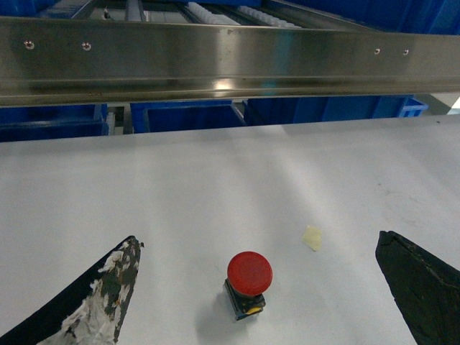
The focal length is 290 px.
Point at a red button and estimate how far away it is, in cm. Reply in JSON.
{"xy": [249, 273], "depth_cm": 24.1}
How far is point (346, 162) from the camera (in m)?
0.484
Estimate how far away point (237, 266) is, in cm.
24.4
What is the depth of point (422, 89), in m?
0.524
